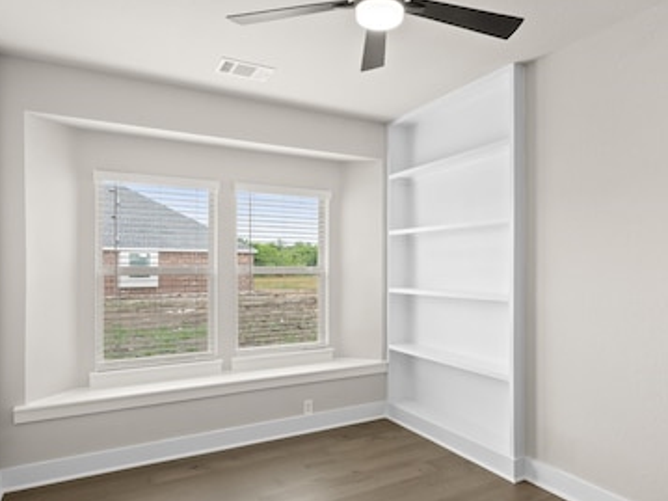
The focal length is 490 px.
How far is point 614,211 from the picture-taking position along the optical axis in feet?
8.39

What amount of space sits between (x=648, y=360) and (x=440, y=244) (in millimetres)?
1893

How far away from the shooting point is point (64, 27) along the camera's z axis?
2.79 metres

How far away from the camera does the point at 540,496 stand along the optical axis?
9.04 ft

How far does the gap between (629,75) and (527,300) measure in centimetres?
139

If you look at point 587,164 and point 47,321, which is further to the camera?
point 47,321

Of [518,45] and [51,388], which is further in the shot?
[51,388]

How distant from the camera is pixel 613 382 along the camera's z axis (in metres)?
2.53

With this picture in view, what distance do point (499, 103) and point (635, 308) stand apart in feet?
5.80

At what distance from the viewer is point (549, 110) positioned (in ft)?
9.71

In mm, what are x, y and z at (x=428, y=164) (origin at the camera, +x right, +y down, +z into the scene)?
(754, -660, 3839)

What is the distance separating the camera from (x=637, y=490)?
93.1 inches

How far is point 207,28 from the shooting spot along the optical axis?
2750mm

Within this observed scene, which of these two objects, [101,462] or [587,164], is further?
[101,462]

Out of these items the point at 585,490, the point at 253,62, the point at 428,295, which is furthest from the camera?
the point at 428,295

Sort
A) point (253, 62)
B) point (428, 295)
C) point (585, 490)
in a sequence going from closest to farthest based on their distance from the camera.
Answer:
point (585, 490) → point (253, 62) → point (428, 295)

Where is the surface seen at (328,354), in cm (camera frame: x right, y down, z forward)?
(-3, 97, 456)

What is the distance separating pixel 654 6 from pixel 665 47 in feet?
0.72

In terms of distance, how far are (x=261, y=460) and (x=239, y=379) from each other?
0.63m

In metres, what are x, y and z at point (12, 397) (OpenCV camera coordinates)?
(-1.93, 0.90, 3.13)

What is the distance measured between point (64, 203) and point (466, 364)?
3050mm

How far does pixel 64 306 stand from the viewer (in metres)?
3.64

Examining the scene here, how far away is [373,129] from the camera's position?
14.4 feet
